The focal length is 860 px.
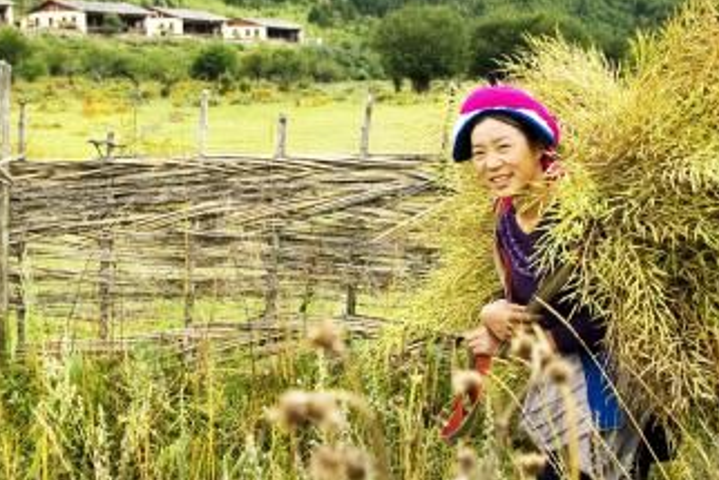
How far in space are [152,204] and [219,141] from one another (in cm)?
1645

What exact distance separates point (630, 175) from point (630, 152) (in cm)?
5

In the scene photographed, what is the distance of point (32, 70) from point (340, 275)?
42518mm

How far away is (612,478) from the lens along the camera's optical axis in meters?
2.08

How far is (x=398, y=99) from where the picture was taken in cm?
4381

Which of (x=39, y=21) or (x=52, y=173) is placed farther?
(x=39, y=21)

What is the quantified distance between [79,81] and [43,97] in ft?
26.7

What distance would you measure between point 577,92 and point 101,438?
1.39 m

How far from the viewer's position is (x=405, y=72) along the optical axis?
57.4m

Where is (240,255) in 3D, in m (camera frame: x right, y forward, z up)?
(-0.72, 5.09, -0.09)

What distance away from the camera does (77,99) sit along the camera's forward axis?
114 ft

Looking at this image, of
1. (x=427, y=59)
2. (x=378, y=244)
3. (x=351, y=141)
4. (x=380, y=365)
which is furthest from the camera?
(x=427, y=59)

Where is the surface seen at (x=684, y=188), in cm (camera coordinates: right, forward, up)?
(65, 186, 10)

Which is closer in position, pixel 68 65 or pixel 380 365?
pixel 380 365

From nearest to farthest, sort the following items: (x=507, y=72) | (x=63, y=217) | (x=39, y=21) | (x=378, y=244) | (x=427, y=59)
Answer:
(x=507, y=72)
(x=63, y=217)
(x=378, y=244)
(x=427, y=59)
(x=39, y=21)

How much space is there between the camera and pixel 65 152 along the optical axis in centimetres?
1806

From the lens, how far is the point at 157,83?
151ft

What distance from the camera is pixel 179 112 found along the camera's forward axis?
3189 centimetres

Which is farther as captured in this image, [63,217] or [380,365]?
[63,217]

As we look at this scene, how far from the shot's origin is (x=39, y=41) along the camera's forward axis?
175ft

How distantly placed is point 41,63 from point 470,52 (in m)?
27.3

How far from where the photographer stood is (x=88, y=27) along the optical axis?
72.1m

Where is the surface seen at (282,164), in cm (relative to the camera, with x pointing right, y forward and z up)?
(-46, 505, 45)
